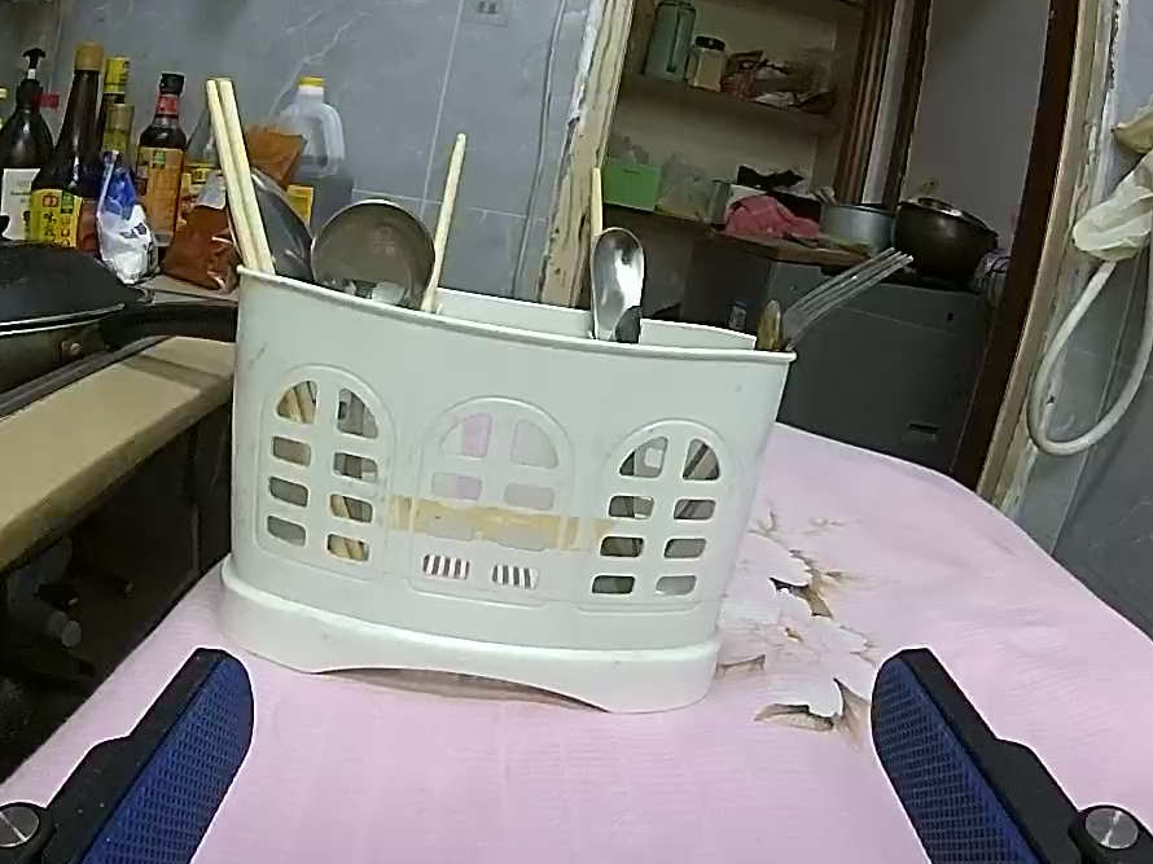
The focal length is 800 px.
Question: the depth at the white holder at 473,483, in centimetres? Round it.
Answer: That's 24 cm.

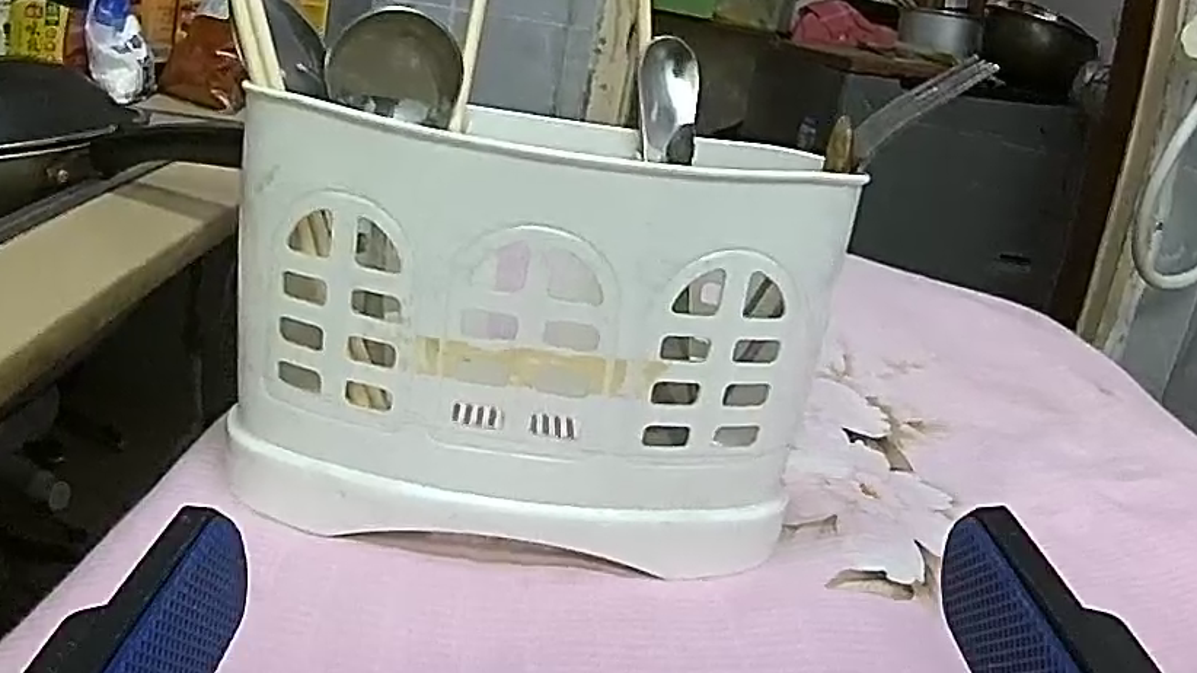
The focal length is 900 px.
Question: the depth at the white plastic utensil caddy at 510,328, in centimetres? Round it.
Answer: That's 24 cm.

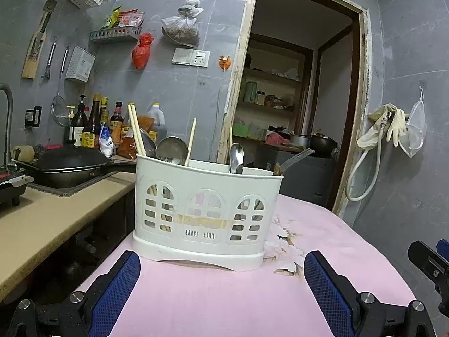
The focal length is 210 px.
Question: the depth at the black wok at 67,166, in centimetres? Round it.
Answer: That's 46 cm.

